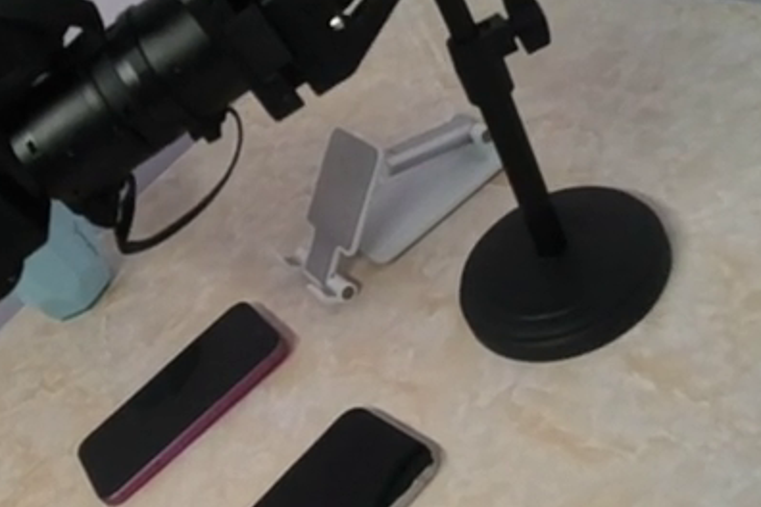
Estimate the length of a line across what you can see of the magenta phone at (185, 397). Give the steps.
Physical size ≈ 14.7 cm
Endpoints: (91, 481), (272, 321)
Apparent size = √((272 − 91)² + (481 − 321)²) = 242 px
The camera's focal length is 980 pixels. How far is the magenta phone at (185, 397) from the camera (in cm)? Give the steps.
Distance from the camera = focal length × physical size ÷ apparent size = 980 × 14.7 ÷ 242 = 59.5 cm
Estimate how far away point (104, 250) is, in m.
0.762
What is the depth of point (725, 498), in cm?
37.3
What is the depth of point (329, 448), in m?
0.501
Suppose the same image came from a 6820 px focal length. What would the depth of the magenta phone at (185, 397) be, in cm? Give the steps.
Distance from the camera = focal length × physical size ÷ apparent size = 6820 × 14.7 ÷ 242 = 414.3 cm
